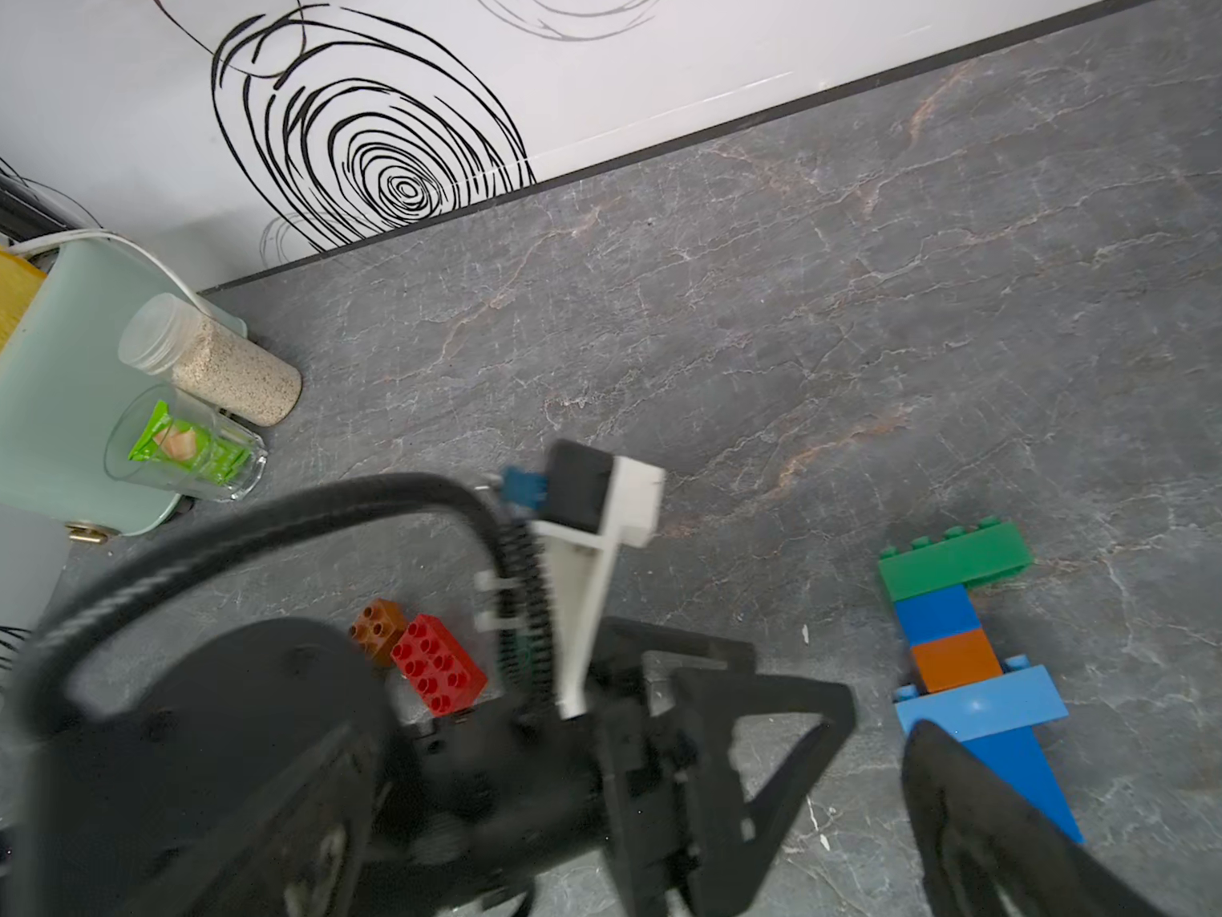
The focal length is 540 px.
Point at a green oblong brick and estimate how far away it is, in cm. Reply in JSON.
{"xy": [987, 553], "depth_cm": 25.3}
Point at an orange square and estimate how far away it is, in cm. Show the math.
Location: (955, 660)
Edges: (919, 670), (992, 651)
Span in the image = √((992 − 919)² + (670 − 651)²) = 75 px
Actual span ≈ 3.2 cm
Distance from the camera = focal length × actual span / span in the image = 540 × 3.2 / 75 = 23.0 cm
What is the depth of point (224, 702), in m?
0.120
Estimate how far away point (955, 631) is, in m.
0.246
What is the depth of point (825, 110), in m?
0.435
